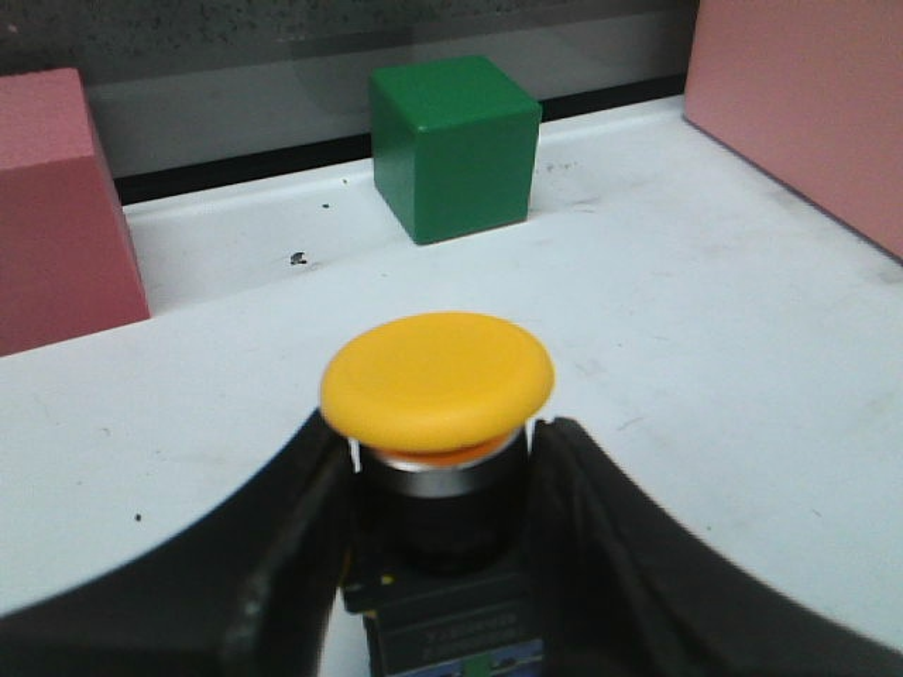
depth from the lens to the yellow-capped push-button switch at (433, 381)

I'd estimate 4.1 in.

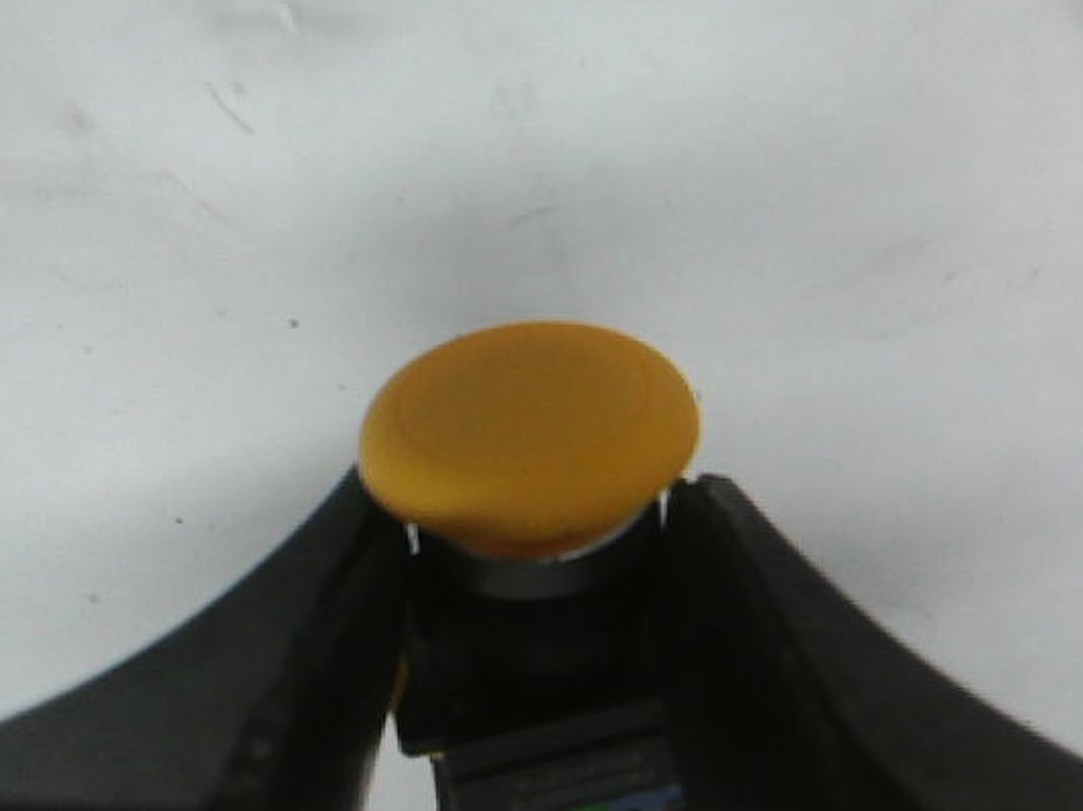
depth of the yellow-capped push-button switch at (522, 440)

I'd estimate 4.1 in.

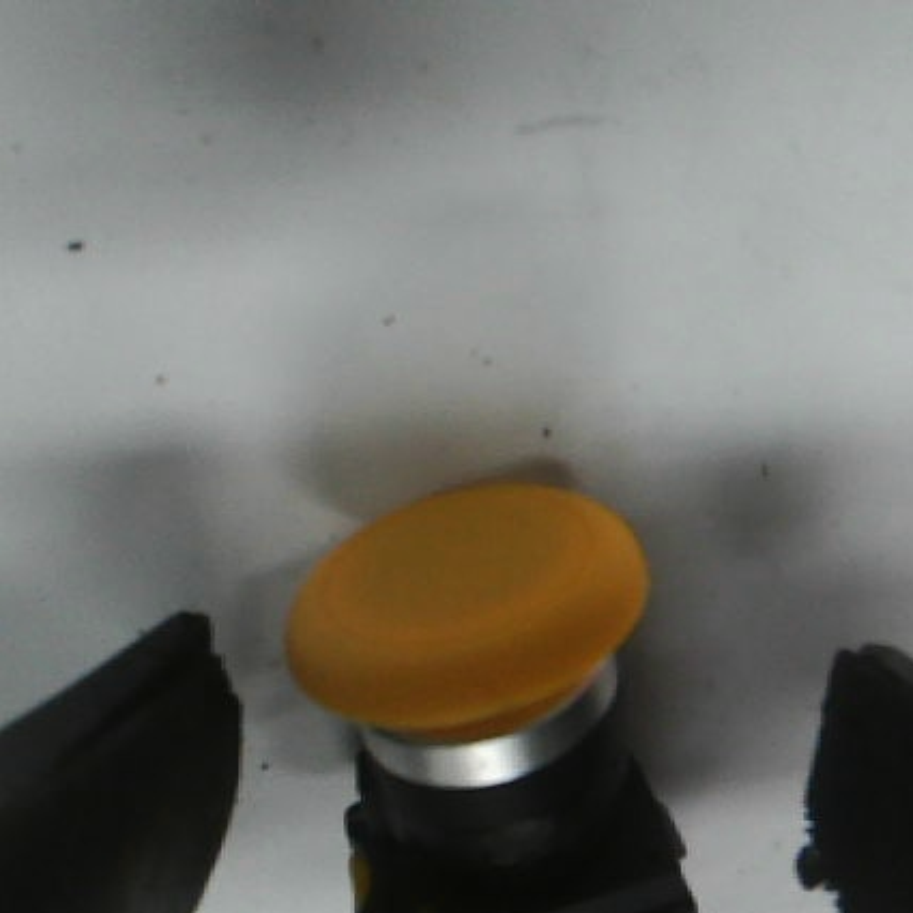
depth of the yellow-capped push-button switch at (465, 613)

I'd estimate 4.1 in.

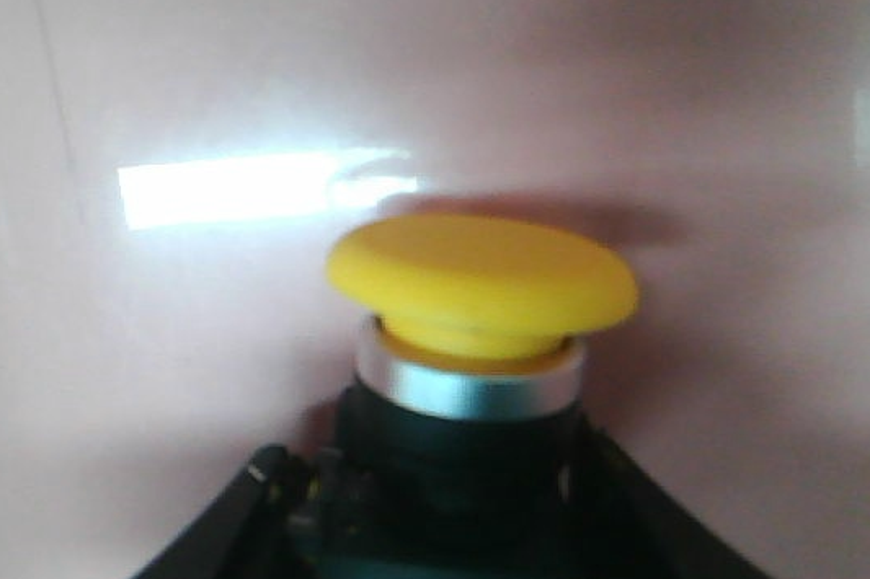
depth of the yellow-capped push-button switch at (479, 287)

I'd estimate 3.5 in.

